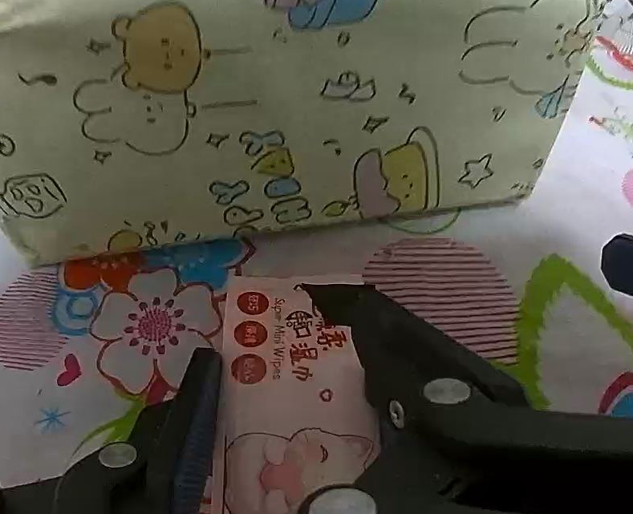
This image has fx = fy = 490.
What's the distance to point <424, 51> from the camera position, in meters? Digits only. 0.122
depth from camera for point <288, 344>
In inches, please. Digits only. 5.0
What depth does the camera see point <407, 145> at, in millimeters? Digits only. 149
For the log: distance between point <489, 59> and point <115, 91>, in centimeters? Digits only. 10.2
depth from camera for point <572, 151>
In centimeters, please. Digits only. 22.4
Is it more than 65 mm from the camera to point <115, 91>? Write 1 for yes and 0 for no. 1
